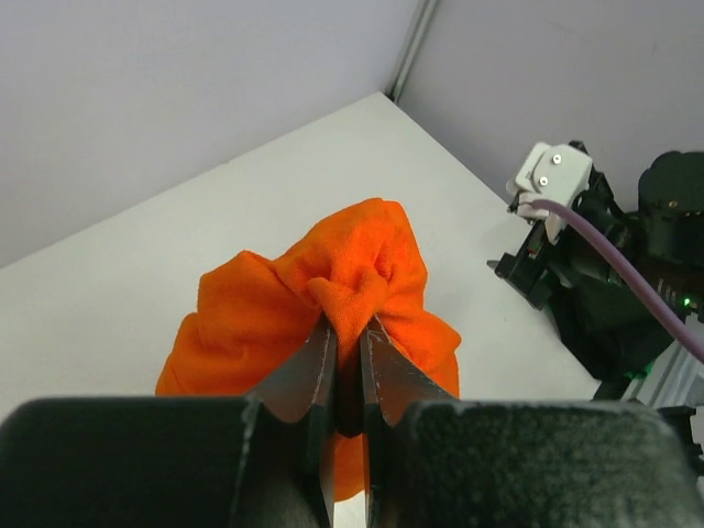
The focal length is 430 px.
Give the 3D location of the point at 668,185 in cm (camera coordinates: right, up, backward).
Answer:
(20.9, 5.7, -28.3)

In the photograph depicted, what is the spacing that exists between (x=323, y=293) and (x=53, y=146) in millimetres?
515

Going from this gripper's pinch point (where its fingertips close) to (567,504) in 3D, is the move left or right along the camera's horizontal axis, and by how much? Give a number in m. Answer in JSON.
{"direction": "right", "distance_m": 0.016}

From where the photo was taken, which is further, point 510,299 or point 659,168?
point 510,299

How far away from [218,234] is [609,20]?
676 mm

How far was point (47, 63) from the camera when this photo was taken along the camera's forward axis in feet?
1.386

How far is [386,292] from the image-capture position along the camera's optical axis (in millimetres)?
142

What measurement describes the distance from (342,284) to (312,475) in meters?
0.083

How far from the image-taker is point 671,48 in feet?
1.998

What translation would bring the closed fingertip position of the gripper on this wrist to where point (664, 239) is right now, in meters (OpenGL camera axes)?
(0.216, 0.039, -0.144)

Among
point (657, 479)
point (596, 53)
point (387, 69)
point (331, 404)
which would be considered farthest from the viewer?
point (387, 69)

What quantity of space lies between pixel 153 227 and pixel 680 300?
642mm

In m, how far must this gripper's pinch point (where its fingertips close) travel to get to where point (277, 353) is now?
0.027

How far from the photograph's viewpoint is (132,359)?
54.8cm

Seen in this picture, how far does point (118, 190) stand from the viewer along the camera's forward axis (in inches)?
24.10

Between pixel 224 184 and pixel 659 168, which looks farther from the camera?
pixel 224 184

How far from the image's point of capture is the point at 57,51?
420 mm

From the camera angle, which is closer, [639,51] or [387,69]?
[639,51]

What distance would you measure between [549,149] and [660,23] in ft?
1.558

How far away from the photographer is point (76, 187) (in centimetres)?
55.6

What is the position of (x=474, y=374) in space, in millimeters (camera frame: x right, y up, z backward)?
(185, -159, -660)

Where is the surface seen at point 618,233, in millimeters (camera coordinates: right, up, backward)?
(211, 30, -342)

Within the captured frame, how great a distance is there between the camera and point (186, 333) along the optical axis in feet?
0.551

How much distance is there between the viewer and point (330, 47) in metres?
0.719

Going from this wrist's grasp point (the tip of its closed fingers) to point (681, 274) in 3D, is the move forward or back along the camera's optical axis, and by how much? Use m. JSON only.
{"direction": "forward", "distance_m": 0.157}

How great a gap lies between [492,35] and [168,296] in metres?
0.707

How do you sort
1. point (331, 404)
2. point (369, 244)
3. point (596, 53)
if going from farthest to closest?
point (596, 53) → point (369, 244) → point (331, 404)
